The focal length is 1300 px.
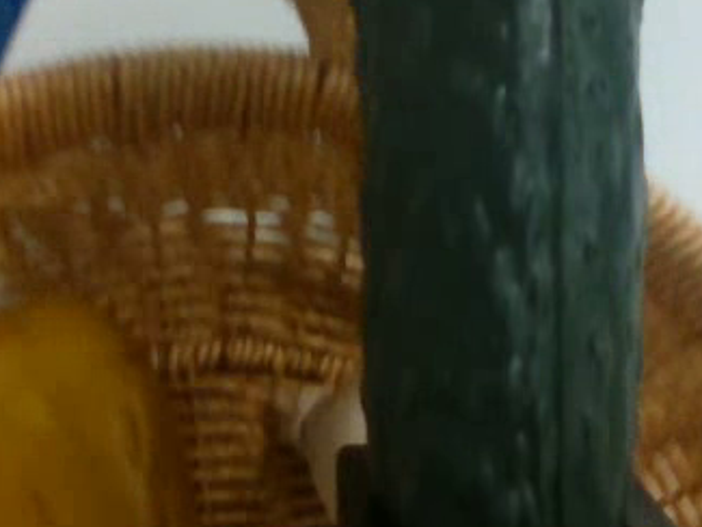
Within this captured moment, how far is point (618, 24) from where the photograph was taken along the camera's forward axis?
0.439 feet

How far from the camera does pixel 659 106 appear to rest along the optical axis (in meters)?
0.350

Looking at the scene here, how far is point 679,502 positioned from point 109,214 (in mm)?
132

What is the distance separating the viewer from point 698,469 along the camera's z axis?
26.5 cm

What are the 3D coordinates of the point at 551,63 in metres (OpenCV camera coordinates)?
(0.020, -0.020, 0.130)

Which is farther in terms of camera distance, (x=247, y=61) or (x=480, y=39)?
(x=247, y=61)

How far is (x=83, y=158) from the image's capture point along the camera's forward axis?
271mm

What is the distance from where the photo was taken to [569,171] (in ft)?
0.430

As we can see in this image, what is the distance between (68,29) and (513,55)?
24.3 centimetres

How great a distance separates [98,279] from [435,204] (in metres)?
0.168

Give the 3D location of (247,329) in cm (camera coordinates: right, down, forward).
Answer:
(-2.3, 1.5, 29.3)

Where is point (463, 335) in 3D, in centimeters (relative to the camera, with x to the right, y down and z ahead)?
(1.1, 0.7, 13.2)

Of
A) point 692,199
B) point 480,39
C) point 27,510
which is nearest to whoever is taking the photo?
point 480,39

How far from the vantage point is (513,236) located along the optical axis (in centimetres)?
13.0

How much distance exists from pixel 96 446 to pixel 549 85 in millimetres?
155

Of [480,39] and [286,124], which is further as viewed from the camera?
[286,124]

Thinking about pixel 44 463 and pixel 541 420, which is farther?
pixel 44 463

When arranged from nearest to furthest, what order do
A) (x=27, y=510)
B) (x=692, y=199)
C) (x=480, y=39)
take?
1. (x=480, y=39)
2. (x=27, y=510)
3. (x=692, y=199)

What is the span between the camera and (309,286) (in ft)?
0.944

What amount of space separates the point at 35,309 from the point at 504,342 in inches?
6.39

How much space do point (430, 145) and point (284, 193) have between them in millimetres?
148

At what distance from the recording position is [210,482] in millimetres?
287

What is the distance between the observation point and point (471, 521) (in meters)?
0.135
